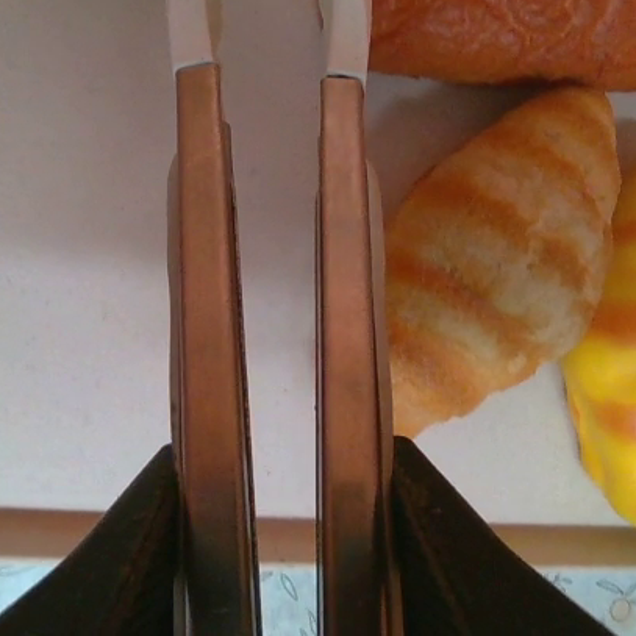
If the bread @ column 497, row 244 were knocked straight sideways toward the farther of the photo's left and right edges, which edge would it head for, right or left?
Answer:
Left
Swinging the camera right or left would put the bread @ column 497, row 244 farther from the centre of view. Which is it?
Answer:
Left
